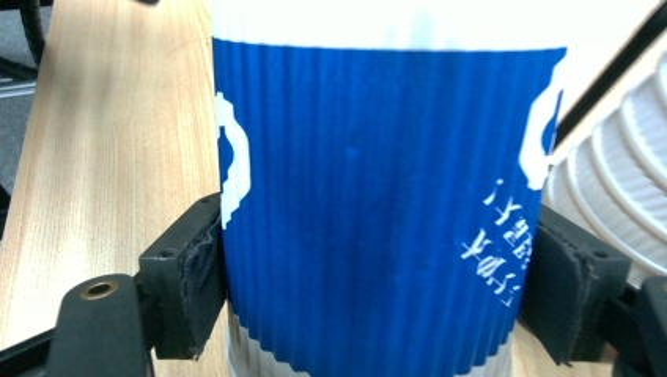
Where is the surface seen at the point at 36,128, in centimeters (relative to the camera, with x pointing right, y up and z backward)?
(-18.5, 3.8, -21.2)

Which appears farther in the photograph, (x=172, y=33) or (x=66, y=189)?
(x=172, y=33)

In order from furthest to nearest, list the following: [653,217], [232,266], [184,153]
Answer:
[184,153] > [653,217] > [232,266]

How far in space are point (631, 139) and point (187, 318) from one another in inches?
5.53

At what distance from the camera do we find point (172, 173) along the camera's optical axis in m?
0.199

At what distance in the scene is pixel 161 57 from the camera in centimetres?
26.0

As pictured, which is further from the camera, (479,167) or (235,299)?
(235,299)

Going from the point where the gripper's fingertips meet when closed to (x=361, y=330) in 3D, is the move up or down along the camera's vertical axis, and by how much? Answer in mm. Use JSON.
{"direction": "down", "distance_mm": 17}

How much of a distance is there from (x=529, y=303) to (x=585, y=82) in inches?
10.75

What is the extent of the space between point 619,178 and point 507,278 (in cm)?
9.0

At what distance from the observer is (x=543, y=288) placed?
73 mm

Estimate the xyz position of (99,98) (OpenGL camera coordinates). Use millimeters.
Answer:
(-158, 61, -230)

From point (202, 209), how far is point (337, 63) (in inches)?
2.10

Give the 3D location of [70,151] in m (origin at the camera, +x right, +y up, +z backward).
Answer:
(-0.158, 0.022, -0.203)

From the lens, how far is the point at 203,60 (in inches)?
10.25

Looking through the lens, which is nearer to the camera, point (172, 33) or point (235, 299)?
point (235, 299)

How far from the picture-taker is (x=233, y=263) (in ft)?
0.223

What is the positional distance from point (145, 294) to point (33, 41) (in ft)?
0.989

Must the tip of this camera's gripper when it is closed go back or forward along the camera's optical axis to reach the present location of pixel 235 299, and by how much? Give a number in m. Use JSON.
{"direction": "back", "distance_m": 0.041}

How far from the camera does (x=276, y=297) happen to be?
0.061 meters

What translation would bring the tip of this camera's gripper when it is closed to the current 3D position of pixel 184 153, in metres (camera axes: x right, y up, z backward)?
(-0.099, 0.028, -0.096)

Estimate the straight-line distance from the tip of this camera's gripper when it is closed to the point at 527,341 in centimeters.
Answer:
11.6

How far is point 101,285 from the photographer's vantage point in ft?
0.200

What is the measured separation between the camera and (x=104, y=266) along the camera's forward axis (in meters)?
0.165

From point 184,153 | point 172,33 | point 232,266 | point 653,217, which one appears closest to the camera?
point 232,266

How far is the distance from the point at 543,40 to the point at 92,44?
0.320 metres

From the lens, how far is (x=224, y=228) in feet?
0.230
